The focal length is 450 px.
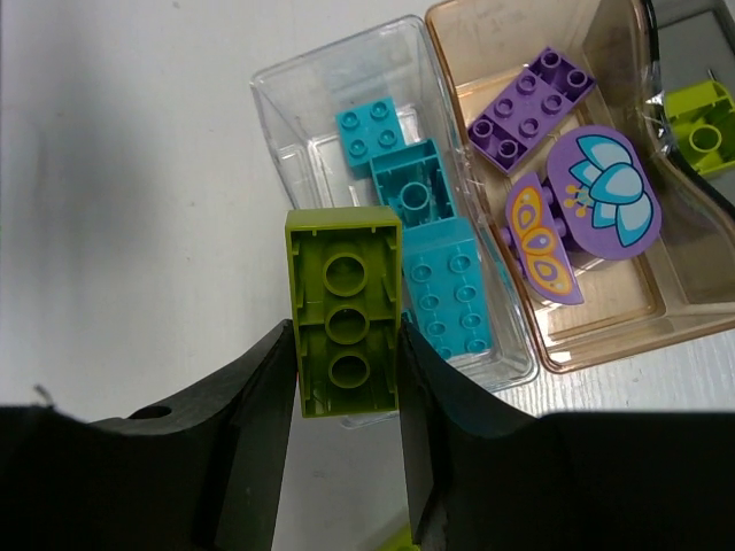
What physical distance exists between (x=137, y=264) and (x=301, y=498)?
16.8cm

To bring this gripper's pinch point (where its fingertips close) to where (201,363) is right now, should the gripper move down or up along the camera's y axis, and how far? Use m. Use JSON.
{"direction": "down", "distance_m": 0.030}

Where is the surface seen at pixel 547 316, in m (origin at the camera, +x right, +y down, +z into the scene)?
(0.091, 0.017, 0.229)

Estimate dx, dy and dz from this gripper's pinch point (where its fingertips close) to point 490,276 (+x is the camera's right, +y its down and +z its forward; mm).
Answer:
(58, -19, 40)

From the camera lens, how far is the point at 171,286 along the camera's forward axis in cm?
26.7

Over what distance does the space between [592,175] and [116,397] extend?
0.282 m

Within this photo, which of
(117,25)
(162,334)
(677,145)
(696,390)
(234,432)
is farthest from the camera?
(117,25)

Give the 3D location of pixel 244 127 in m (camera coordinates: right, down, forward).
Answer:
(-0.075, -0.094, 0.272)

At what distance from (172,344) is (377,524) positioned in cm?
15.1

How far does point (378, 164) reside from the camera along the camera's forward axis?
21.2 cm

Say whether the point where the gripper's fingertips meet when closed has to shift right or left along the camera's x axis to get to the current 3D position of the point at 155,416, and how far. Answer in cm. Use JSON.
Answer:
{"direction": "left", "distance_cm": 2.8}

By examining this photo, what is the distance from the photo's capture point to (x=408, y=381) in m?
0.108

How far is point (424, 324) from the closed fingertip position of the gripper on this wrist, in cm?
6.4

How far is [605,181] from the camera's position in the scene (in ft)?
0.651

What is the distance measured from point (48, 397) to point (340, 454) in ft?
0.605

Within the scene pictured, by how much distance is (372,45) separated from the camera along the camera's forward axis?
201 millimetres

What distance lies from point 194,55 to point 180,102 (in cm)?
3.2

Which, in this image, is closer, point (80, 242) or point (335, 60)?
point (335, 60)

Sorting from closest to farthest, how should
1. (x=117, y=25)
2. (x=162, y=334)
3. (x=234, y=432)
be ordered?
(x=234, y=432)
(x=162, y=334)
(x=117, y=25)

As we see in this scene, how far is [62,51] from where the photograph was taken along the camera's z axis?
0.992 ft

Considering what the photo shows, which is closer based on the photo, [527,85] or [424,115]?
[527,85]

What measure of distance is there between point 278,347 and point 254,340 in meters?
0.142

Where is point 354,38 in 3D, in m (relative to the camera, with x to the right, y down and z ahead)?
(-0.006, -0.106, 0.195)

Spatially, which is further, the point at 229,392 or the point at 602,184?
the point at 602,184

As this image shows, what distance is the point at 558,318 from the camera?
228 millimetres

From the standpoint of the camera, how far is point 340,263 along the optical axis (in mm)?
132

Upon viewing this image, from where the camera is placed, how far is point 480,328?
0.206 metres
